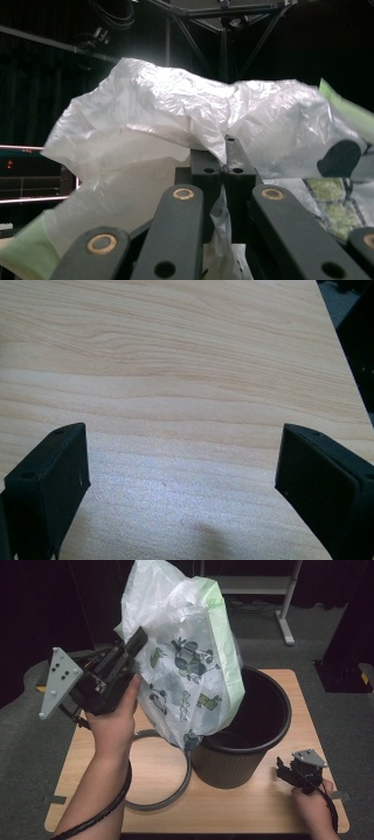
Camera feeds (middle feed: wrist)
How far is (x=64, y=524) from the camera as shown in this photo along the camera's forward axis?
72 mm

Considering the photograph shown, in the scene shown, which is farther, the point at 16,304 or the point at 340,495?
the point at 16,304

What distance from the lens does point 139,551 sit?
0.109m

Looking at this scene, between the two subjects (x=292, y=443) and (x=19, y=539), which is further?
(x=292, y=443)

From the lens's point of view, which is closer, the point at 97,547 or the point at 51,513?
the point at 51,513

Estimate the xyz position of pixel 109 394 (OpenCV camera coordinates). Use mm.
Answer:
(-42, -14, 150)

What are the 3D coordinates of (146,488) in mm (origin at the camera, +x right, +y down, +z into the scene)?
(-18, 30, 125)

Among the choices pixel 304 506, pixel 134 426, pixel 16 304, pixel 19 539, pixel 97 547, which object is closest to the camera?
pixel 19 539

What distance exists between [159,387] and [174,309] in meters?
0.080

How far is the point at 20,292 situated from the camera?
0.181m

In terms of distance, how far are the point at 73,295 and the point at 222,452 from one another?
14.9 cm

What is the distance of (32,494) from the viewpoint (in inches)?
2.36

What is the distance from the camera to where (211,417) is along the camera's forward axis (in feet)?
0.521

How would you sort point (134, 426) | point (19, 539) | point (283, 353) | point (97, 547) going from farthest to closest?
1. point (283, 353)
2. point (134, 426)
3. point (97, 547)
4. point (19, 539)

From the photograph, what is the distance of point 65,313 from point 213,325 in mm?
103

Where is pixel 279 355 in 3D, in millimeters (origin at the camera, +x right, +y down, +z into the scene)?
(64, -45, 209)

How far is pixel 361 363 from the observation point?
3.901ft

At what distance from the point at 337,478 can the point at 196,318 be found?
6.52 inches

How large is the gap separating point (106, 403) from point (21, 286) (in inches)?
4.59

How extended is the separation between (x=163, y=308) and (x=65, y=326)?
2.85 inches

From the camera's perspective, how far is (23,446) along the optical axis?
0.121m

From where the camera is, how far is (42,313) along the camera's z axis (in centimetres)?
17.4

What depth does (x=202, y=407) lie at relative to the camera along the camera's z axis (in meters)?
0.161
